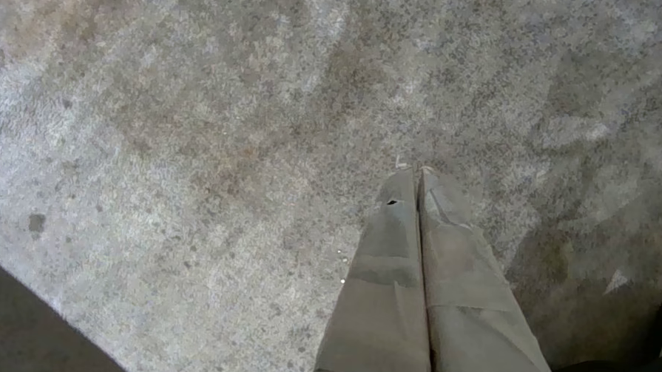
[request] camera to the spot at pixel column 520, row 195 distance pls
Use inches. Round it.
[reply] 19 in
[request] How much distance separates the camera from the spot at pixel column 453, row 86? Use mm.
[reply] 468 mm
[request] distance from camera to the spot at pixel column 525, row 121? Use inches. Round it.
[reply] 18 in
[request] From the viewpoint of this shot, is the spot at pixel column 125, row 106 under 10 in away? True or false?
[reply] false
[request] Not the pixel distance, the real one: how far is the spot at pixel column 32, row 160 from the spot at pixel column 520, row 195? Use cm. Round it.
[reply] 51 cm
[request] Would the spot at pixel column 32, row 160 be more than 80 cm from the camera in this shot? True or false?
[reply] false
